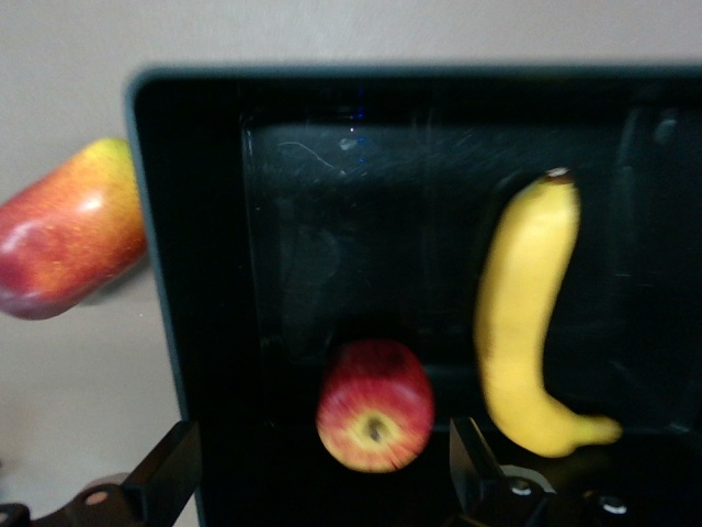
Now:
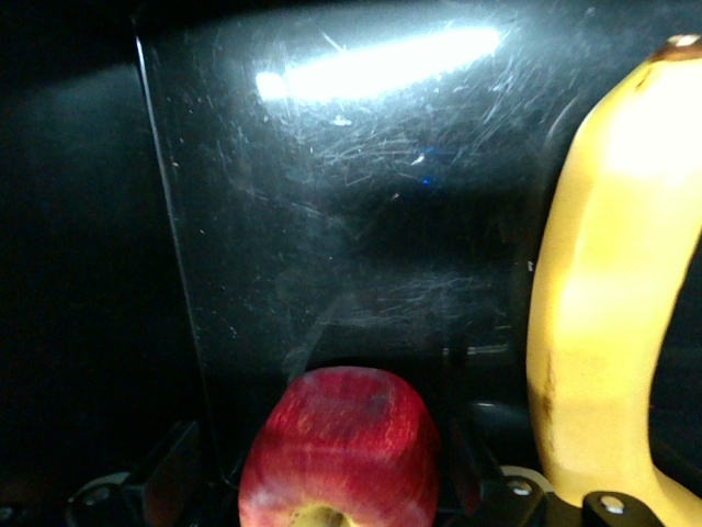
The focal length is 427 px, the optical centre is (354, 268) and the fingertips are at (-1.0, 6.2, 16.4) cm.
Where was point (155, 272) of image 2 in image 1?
[245, 280]
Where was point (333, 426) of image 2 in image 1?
[378, 369]
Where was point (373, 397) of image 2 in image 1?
[394, 354]
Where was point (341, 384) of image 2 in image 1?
[373, 348]
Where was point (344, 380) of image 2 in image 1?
[374, 346]
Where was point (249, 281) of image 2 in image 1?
[303, 285]
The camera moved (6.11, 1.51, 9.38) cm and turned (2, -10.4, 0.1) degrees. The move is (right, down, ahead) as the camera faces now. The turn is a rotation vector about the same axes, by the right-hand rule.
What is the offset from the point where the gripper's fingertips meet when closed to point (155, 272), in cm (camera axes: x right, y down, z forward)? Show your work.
In image 1: (245, 280)
Lens distortion: small
Corrected for the turn = (245, 280) rotated by (-2, 10.4, -0.1) degrees = (325, 295)
Shift in x = 325 - 155 = 170 px
Pixels from centre = 325 - 354 = -29 px
Depth = (focal length × move right - pixels from centre × move ahead) / shift = (427 × 6.11 - (-29) × 9.38) / 170 = (2608.97 - (-272.02)) / 170 = 2880.99 / 170 = 16.9 cm
Right of the camera = (x - centre x) × depth / focal length = (155 - 354) × 16.9 / 427 = -7.9 cm
Down from the camera = (y - centre y) × depth / focal length = (272 - 268) × 16.9 / 427 = 0.2 cm
Offset = (right, down, depth) - fingertips = (-7.9, 0.2, 16.9) - (-1.0, 6.2, 16.4) = (-6.9, -6.0, 0.5) cm
Between the fingers? no
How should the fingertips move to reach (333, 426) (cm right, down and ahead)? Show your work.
In image 1: (378, 369)
Lens distortion: small
Corrected for the turn = (378, 369) rotated by (-2, 10.4, -0.1) degrees = (458, 388)
Shift in x = 458 - 333 = 125 px
Pixels from centre = 458 - 354 = 104 px
Depth = (focal length × move right - pixels from centre × move ahead) / shift = (427 × 6.11 - 104 × 9.38) / 125 = (2608.97 - 975.52) / 125 = 1633.45 / 125 = 13.1 cm
Right of the camera = (x - centre x) × depth / focal length = (333 - 354) × 13.1 / 427 = -0.6 cm
Down from the camera = (y - centre y) × depth / focal length = (426 - 268) × 13.1 / 427 = 4.8 cm
Offset = (right, down, depth) - fingertips = (-0.6, 4.8, 13.1) - (-1.0, 6.2, 16.4) = (0.4, -1.4, -3.3) cm
Between the fingers? maybe
